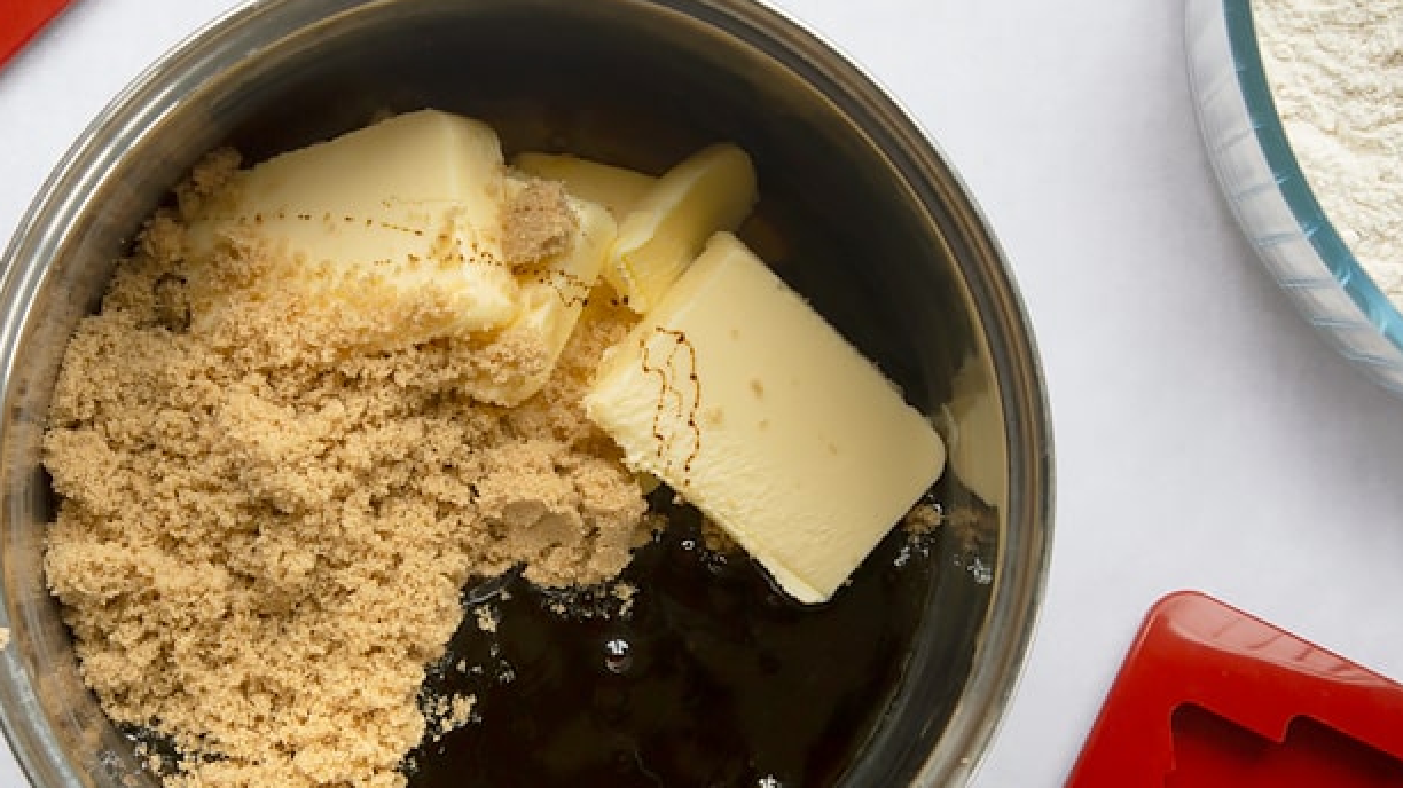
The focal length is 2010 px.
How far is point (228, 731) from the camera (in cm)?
34.5
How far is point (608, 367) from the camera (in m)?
0.35
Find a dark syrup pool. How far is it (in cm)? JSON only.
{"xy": [656, 720], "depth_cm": 36.3}
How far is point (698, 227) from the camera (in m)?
0.36
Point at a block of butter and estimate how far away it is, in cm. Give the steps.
Location: (766, 422)
Edge pixels: (652, 308), (881, 537)
Apparent size = √((881 − 652)² + (537 − 308)²) = 324 px
True size ≈ 5.7 cm
Distance from the camera = focal length × true size / apparent size = 2010 × 5.7 / 324 = 35.4 cm
